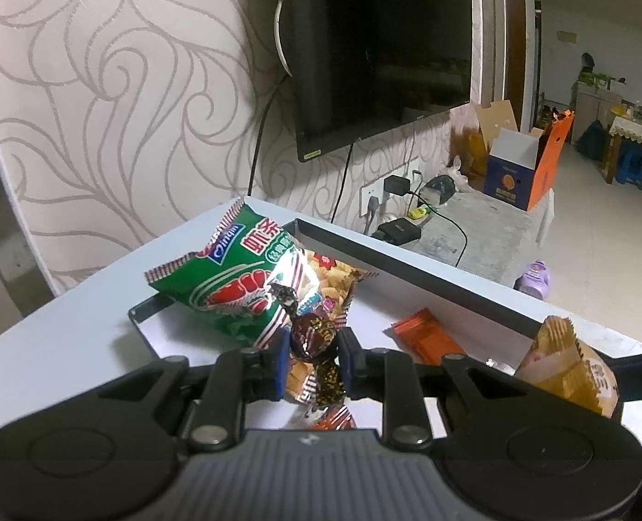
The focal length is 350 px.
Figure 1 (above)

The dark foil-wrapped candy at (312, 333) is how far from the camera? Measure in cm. Roughly 15.4 centimeters.
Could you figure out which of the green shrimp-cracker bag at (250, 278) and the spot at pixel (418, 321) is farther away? The spot at pixel (418, 321).
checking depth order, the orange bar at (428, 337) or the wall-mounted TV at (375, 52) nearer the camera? The orange bar.
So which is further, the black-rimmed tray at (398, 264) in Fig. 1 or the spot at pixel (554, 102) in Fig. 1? The spot at pixel (554, 102) in Fig. 1.
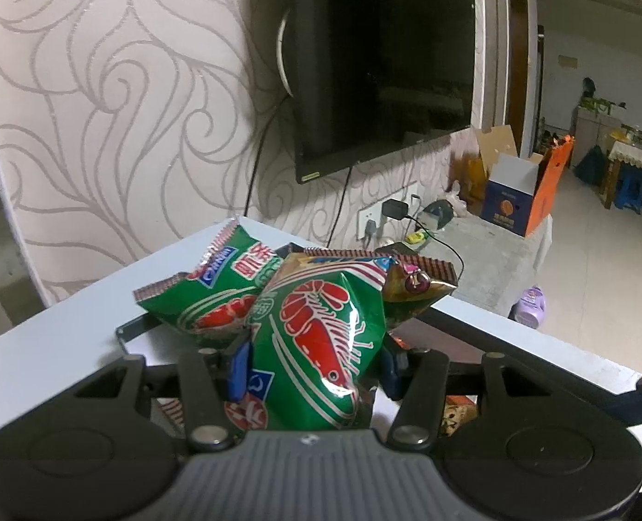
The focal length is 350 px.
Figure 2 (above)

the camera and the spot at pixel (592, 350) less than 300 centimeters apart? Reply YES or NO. YES.
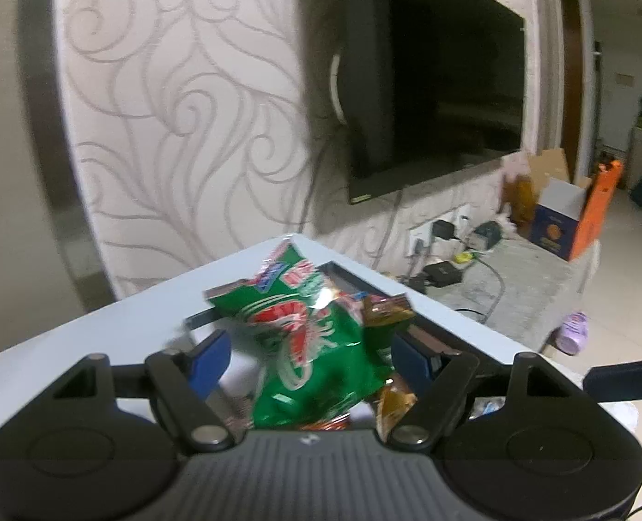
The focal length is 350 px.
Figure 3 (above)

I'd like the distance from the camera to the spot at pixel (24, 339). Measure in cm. Roughly 36.4 centimeters.
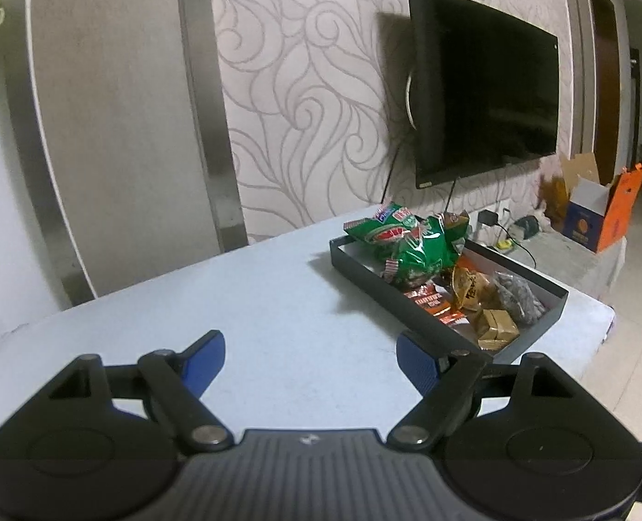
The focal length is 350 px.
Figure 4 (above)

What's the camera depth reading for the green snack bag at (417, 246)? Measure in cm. Roughly 36.9 centimeters.
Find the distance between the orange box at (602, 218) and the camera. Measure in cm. Roughly 105.1 centimeters.
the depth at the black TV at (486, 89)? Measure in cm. Roughly 82.8 centimeters.
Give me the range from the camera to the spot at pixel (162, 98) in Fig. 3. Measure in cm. Roughly 43.6 centimeters.
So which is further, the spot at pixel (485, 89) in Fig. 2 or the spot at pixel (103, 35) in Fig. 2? The spot at pixel (485, 89) in Fig. 2.
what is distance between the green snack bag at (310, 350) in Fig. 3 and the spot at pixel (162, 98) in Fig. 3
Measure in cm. Roughly 45.1 centimeters.
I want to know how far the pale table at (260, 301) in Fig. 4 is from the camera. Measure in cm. Roughly 45.0 centimeters.
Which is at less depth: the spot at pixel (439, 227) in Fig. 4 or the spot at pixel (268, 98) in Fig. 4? The spot at pixel (439, 227) in Fig. 4.
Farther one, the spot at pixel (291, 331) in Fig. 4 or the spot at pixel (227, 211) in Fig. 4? The spot at pixel (227, 211) in Fig. 4.
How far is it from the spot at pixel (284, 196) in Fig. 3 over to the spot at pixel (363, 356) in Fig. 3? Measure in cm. Roughly 49.1 centimeters.
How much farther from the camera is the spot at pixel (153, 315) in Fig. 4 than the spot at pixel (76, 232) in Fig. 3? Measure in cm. 6.1 centimeters.
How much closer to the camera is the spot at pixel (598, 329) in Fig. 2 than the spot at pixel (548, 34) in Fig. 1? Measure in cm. 189.8 centimeters.
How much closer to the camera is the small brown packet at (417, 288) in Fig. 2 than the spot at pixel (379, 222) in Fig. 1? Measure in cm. 89.9 centimeters.
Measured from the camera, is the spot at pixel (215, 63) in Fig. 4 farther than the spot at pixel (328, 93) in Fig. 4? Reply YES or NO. NO.
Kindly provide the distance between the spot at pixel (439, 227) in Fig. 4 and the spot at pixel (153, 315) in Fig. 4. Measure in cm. Roughly 39.4 centimeters.
